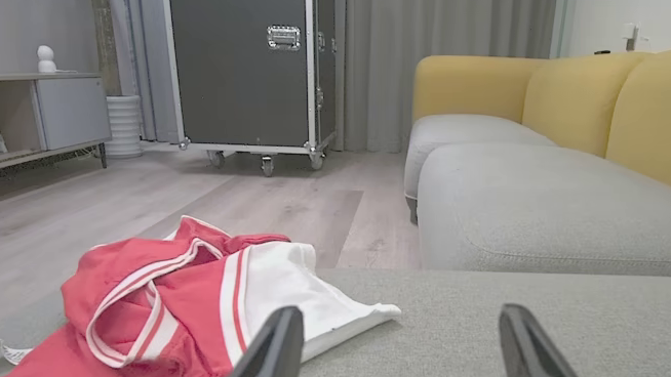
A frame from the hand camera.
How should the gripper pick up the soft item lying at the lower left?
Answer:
Pinch a raised fold of the fabric, close the fingers firmly, and lift slowly so it doesn't slip or snag.
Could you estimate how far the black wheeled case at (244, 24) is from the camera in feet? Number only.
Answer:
8.9
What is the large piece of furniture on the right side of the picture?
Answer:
It is a sofa with a yellow back and light grey seat cushions.
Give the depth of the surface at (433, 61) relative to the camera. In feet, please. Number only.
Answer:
9.7
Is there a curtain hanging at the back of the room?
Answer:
Yes, a grey curtain hangs along the back of the room.
